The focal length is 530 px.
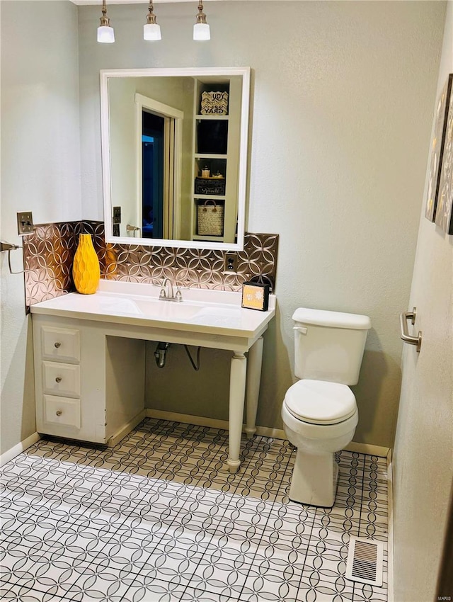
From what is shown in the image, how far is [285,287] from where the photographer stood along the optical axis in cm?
300

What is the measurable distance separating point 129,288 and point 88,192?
627 millimetres

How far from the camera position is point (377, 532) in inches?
92.2

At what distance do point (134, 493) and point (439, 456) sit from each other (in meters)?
1.77

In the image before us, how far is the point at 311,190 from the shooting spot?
286 cm

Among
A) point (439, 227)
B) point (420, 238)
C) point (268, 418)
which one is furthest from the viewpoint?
point (268, 418)

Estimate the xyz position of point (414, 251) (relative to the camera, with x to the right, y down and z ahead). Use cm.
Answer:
(97, -26, 276)

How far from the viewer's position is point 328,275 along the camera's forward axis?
2912 mm

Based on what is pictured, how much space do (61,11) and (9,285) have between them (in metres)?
1.51

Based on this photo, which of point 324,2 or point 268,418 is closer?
point 324,2

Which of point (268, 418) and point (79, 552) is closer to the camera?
point (79, 552)

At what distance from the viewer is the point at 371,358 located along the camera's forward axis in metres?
2.94

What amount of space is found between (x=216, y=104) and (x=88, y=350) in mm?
1491

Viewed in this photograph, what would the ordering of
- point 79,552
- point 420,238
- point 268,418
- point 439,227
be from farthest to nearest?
point 268,418 → point 420,238 → point 79,552 → point 439,227

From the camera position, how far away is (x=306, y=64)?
2742mm

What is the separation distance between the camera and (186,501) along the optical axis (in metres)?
2.52

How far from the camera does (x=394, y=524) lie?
87.2 inches

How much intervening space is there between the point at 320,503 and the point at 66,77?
262 cm

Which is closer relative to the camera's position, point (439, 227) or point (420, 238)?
point (439, 227)

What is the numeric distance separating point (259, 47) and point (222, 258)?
44.8 inches

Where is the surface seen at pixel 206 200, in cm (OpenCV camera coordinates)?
(-11, -56, 299)

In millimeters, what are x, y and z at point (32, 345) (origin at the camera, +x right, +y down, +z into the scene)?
(-1059, 245, 2898)

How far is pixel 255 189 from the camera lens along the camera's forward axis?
2.94m
